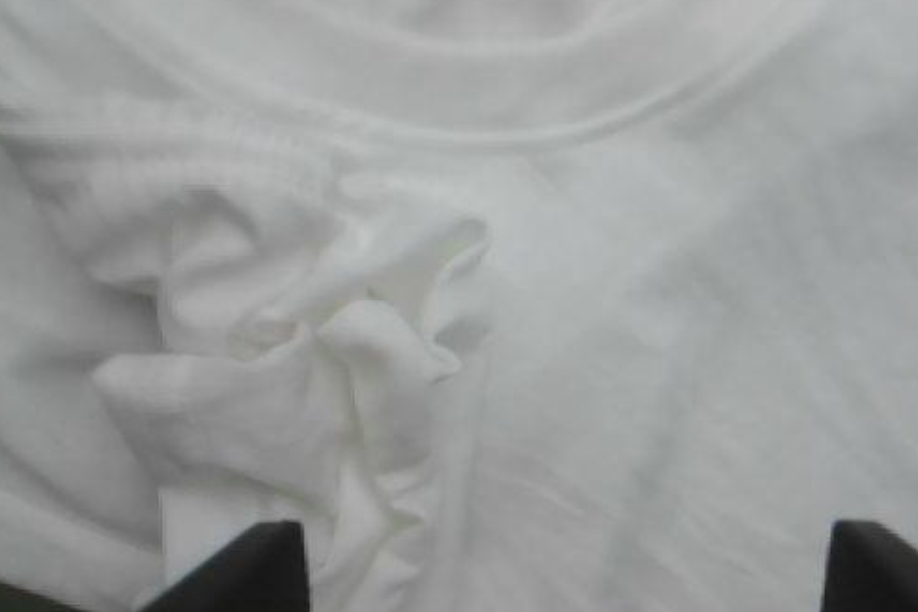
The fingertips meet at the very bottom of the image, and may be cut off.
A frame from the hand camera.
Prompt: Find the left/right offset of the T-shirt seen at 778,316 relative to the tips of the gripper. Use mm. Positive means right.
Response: 51

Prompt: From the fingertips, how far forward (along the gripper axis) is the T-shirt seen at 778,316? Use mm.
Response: 108

